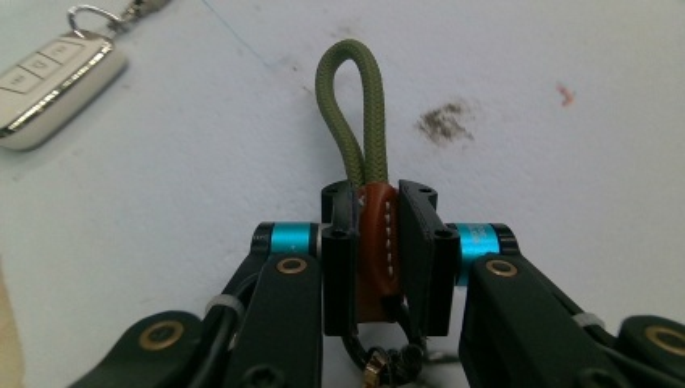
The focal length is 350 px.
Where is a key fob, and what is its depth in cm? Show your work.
Pixel: (49, 80)
Endpoints: (27, 59), (74, 114)
Size in pixels = sqrt((74 - 27)^2 + (114 - 59)^2) = 72 px
Real size ≈ 3.4 cm
Depth = focal length * real size / size in pixels = 350 * 3.4 / 72 = 16.5 cm
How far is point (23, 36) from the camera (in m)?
0.196
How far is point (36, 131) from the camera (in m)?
0.154
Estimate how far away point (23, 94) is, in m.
0.153
